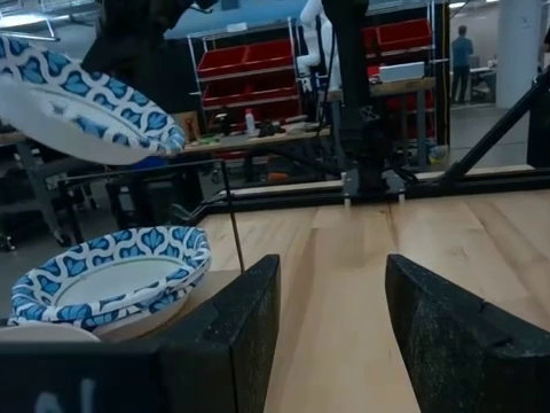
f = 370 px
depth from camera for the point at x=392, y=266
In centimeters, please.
10.0 cm from the camera.
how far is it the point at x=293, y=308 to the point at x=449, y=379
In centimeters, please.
About 38.0 cm.
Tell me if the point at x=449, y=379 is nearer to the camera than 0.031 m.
nope
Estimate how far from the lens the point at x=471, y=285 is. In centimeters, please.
Approximately 41.8 cm.
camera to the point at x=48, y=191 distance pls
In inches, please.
About 124.8 in.
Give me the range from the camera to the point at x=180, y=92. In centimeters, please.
The camera is 374.1 cm from the point at x=180, y=92.
